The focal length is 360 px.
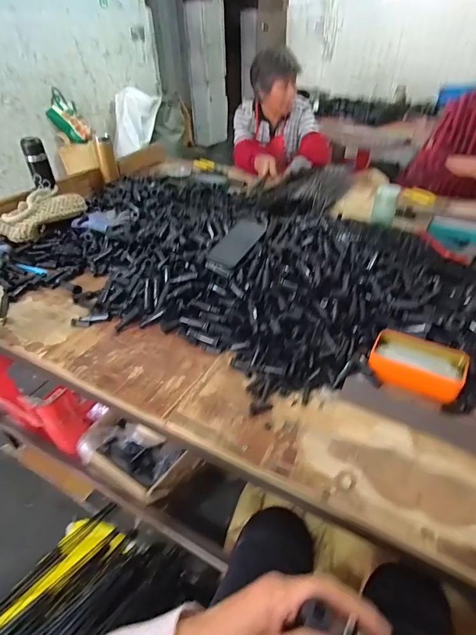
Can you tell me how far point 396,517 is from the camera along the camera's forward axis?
44.8 cm

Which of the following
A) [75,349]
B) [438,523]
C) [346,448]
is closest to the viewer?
[438,523]

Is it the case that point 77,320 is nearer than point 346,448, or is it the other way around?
point 346,448

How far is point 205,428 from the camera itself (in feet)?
1.838

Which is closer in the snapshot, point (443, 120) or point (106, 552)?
point (106, 552)

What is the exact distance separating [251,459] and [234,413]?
8.1cm

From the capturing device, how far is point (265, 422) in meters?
0.566

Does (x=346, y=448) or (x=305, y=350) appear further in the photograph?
(x=305, y=350)

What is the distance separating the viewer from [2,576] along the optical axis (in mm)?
1044

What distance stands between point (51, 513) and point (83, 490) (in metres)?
0.111

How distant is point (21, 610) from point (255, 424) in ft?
3.077

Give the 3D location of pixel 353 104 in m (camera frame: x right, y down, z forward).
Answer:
(0.711, -1.311, 2.228)

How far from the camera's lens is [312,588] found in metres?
0.261

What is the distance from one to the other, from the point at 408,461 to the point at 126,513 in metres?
0.921

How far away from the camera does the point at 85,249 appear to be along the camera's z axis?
37.88 inches

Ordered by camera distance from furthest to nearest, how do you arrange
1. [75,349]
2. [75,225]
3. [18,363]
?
[18,363], [75,225], [75,349]

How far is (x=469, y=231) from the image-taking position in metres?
0.958

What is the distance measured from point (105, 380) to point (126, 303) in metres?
0.192

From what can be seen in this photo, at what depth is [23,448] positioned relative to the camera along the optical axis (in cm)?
130.8

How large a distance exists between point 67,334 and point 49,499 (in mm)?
780

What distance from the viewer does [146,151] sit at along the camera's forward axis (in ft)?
4.853

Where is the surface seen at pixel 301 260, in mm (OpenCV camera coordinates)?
(132, -119, 754)

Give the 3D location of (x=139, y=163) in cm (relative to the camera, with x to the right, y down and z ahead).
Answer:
(-40.0, -62.5, 147.0)
